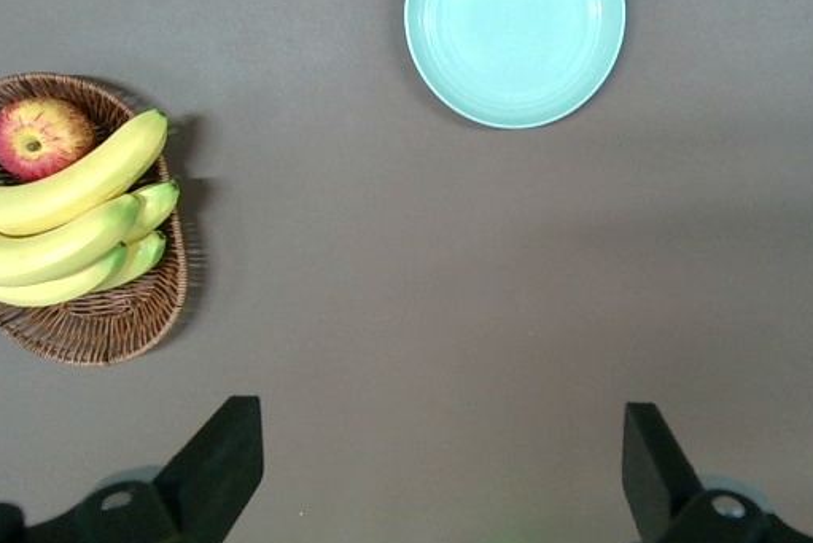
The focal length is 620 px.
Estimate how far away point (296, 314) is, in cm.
62.6
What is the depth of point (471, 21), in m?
0.569
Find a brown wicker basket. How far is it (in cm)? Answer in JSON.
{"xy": [101, 328], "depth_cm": 61.0}
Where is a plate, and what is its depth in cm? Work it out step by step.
Location: (514, 13)
Edge pixels: (404, 13), (624, 13)
Apparent span = 624 - 404 = 220 px
Real span ≈ 19.8 cm
Depth = focal length × real span / apparent span = 620 × 19.8 / 220 = 55.8 cm
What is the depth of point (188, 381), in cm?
63.7
